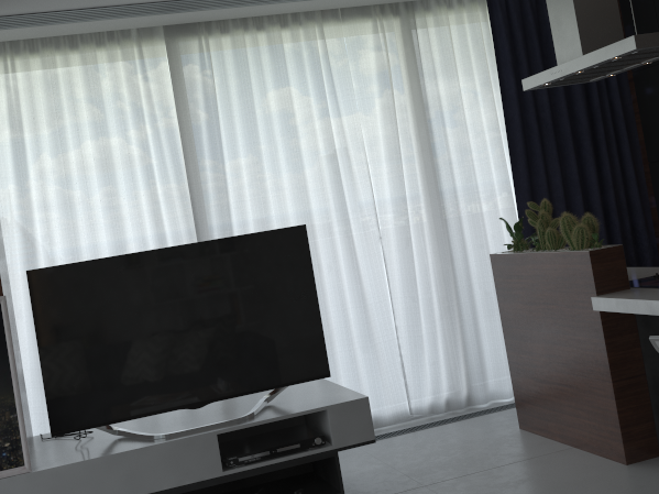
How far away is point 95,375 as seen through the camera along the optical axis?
418 cm

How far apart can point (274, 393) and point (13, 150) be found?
2094 mm

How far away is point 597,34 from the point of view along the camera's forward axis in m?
4.72

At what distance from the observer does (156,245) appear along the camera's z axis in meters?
5.60

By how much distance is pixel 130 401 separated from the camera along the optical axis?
4.22 m

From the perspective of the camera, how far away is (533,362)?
16.7 ft

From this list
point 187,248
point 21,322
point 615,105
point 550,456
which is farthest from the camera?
point 615,105

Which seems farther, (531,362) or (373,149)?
(373,149)

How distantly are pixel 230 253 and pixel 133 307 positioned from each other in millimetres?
480

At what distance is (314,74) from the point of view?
19.2 ft

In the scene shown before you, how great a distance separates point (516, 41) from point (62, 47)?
9.24 feet

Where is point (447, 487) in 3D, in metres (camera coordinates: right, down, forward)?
(0.54, 1.09, 4.51)

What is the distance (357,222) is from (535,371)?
1.46 meters

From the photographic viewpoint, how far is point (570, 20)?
474 cm

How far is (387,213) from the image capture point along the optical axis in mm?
5990

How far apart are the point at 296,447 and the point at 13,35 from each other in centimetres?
271

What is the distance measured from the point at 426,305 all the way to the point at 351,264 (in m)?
0.55

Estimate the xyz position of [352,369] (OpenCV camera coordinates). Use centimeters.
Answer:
(14, 73, 587)

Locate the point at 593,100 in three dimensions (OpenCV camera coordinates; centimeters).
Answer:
(173, -96, 630)

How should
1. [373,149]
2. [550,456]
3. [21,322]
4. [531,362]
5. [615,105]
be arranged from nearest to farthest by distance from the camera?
1. [550,456]
2. [531,362]
3. [21,322]
4. [373,149]
5. [615,105]

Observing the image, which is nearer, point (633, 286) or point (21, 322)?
point (633, 286)

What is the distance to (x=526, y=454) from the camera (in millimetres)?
4832
